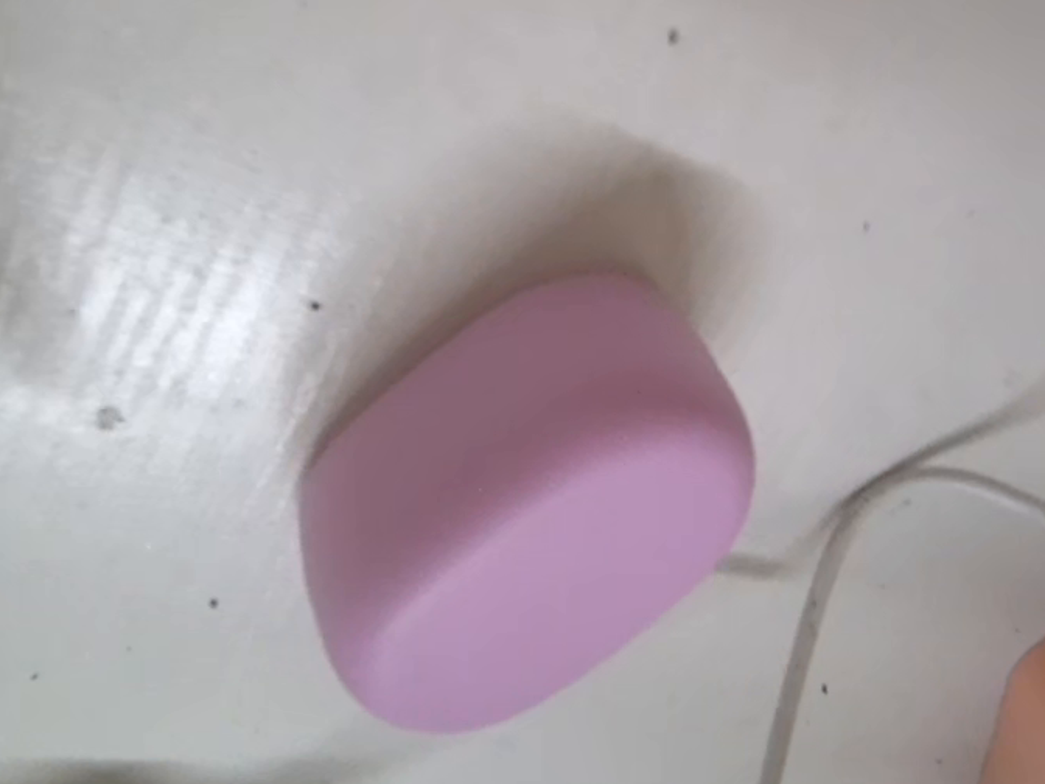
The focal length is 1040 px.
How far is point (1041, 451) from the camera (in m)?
0.19
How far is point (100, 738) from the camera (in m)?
0.15
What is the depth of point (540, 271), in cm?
13.2
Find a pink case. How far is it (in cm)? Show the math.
Position in the image: (534, 493)
Opposite edges: (325, 646), (713, 363)
Size in the image = √((713 − 325)² + (646 − 363)²) = 480 px
Actual size ≈ 5.5 cm
Distance = focal length × actual size / size in the image = 1040 × 5.5 / 480 = 11.9 cm
